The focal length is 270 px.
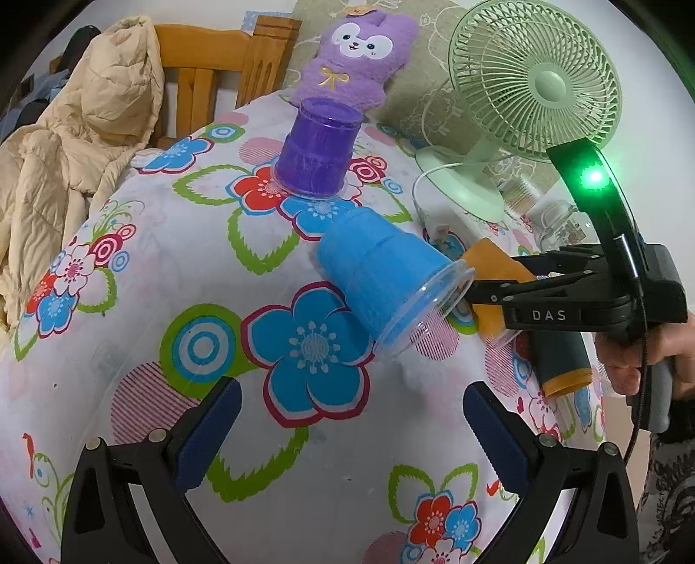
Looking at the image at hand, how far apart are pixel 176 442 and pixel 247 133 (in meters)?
0.31

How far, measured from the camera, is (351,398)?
15.3cm

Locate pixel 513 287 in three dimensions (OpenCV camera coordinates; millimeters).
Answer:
(111, -10, 158)

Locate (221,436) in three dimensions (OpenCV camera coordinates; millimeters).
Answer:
(-50, 52, 86)

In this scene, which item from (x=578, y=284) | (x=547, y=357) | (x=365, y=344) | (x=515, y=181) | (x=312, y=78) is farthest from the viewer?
(x=515, y=181)

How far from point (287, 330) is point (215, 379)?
5.3 centimetres

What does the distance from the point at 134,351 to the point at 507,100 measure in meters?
0.38

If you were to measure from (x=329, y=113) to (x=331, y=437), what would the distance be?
0.23 m

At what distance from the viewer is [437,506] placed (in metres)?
0.13

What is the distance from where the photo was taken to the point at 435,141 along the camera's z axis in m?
0.42

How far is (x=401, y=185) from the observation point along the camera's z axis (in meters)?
0.30

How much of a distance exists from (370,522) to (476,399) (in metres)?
0.10

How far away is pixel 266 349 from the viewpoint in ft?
0.49

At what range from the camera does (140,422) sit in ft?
0.32

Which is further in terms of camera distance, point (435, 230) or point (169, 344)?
point (435, 230)

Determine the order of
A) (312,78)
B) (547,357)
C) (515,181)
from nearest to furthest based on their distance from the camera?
(547,357) < (312,78) < (515,181)

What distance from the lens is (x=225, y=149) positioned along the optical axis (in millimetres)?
222

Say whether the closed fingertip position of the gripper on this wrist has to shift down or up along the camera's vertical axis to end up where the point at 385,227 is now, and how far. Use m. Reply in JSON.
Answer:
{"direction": "up", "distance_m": 0.078}

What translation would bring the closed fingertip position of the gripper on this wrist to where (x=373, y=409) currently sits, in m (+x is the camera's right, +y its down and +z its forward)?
(0.014, 0.030, 0.024)

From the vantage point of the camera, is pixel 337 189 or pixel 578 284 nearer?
pixel 578 284

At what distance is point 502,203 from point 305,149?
348mm

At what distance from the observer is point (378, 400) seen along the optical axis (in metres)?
0.16

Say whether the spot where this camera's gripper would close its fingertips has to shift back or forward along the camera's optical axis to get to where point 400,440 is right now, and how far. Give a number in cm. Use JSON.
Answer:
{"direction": "forward", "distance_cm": 1.9}

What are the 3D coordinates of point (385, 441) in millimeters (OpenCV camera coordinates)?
(21, 84, 146)

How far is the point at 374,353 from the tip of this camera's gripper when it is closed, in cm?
4.6

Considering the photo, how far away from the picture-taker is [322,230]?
0.692 feet

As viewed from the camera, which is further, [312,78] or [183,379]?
[312,78]
